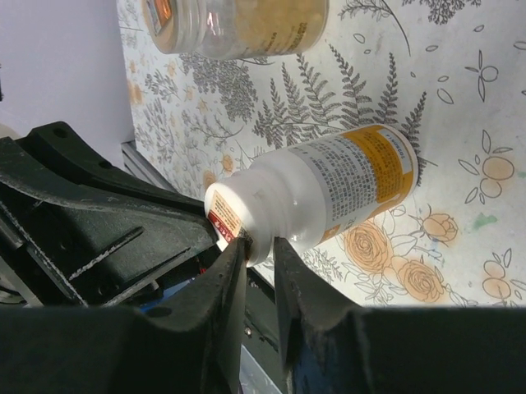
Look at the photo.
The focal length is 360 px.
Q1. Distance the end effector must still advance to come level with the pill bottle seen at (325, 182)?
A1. 0.9 inches.

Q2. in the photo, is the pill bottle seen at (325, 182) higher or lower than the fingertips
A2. Higher.

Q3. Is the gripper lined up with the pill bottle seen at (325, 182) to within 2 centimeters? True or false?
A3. False.

